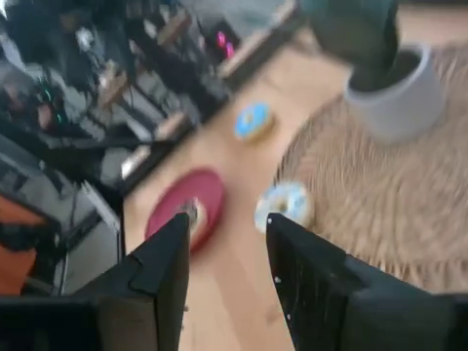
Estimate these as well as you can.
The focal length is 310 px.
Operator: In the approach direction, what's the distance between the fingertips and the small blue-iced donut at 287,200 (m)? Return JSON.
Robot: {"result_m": 0.288}
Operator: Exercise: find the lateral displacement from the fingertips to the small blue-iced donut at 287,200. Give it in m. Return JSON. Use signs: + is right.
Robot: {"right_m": 0.100}
